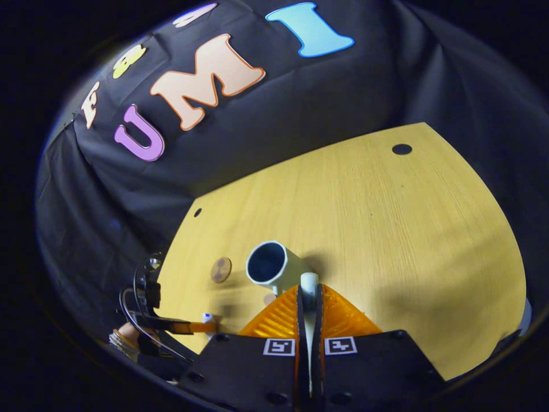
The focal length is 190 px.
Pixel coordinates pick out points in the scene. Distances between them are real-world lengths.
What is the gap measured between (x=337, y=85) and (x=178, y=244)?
2.807 ft

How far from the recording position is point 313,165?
0.513m

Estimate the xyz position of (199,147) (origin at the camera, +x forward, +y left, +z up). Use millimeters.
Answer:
(653, 305, 257)

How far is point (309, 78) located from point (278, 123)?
0.629ft

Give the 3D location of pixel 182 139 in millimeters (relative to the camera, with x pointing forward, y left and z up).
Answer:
(623, 380, 294)

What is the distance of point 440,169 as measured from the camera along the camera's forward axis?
25.6cm

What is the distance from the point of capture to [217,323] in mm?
327

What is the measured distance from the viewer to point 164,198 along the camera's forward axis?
0.859 metres

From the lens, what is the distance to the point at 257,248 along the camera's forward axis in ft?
0.912

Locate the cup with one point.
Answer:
(281, 266)

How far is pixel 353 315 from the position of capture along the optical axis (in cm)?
8.3

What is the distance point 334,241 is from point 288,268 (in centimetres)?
12.3

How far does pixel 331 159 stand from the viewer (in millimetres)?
483

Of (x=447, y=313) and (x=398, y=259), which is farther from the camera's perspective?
(x=398, y=259)

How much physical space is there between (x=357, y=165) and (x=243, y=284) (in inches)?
16.18

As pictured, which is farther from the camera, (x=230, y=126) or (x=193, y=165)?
(x=193, y=165)

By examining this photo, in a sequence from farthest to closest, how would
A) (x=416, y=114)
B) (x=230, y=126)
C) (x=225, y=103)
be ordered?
(x=230, y=126) → (x=225, y=103) → (x=416, y=114)

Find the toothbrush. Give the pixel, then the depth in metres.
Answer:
(309,281), 0.130 metres

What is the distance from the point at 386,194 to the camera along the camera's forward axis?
1.000ft
